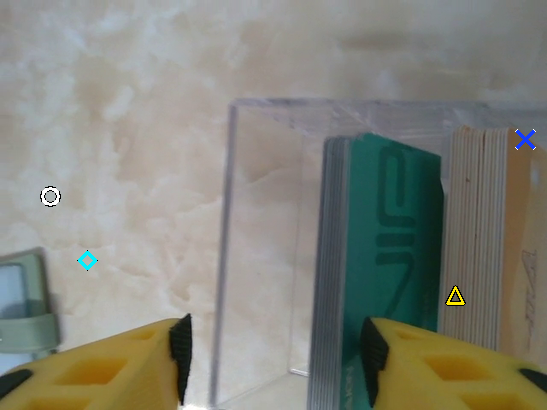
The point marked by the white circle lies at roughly 22.4 centimeters from the camera.
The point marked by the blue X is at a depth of 10.1 centimeters.
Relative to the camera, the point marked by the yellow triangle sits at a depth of 9.6 centimeters.
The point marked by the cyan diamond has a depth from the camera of 21.0 centimeters.
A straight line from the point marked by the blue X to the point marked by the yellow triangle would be 5.2 centimeters long.
